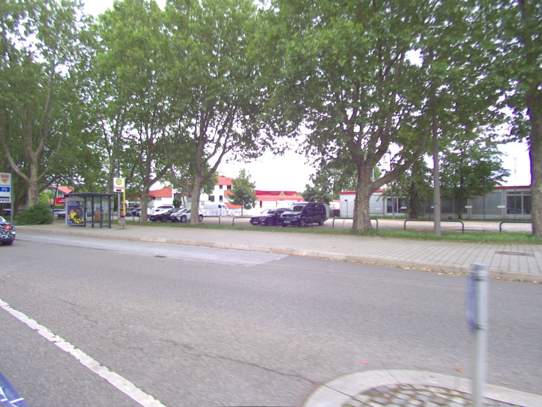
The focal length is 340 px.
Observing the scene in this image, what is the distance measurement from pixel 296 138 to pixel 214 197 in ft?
177

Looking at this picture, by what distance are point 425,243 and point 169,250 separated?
9.91 meters

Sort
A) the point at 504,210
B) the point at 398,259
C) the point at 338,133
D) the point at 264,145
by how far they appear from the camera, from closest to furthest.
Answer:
the point at 398,259 < the point at 338,133 < the point at 264,145 < the point at 504,210

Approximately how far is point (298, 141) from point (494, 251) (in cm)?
1236

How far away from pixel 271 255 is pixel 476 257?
5956 millimetres

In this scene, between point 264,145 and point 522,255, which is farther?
point 264,145

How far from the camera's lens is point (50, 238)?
1752cm

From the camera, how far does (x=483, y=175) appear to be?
32878 millimetres

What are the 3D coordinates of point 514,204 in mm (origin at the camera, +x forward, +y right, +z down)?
(35280, 24609, 80)

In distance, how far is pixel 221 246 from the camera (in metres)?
13.7

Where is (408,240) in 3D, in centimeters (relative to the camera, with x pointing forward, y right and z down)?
(1465, 583, 153)

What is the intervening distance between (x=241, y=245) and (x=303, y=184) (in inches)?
1257

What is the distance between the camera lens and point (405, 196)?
3910 cm

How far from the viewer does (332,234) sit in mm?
18148

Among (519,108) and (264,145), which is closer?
(519,108)

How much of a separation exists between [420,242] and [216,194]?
66.3m

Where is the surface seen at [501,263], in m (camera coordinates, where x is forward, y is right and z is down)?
(8.90, 5.87, 1.48)

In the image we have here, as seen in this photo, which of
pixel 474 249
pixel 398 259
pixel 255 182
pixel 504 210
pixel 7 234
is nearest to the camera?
pixel 398 259

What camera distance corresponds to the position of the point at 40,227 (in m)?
24.7

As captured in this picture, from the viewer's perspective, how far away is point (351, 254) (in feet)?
34.8

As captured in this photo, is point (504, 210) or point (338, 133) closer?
point (338, 133)

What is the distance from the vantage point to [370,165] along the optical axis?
1961 cm

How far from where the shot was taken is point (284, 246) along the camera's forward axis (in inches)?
481
